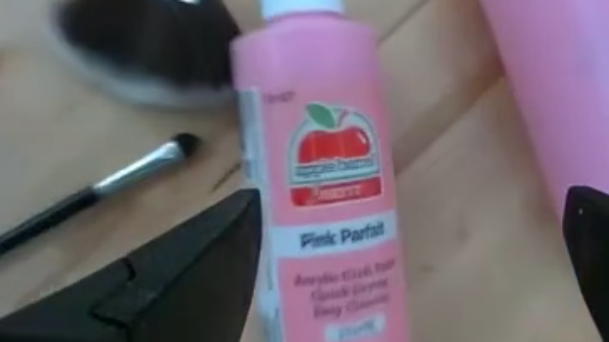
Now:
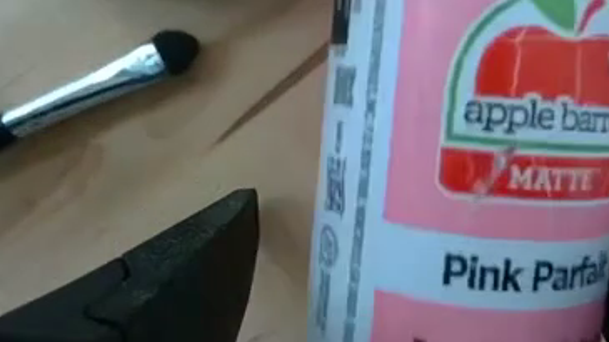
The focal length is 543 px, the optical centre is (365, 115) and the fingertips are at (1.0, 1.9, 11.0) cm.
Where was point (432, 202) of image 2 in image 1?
[290, 213]
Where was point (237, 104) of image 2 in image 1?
[221, 169]
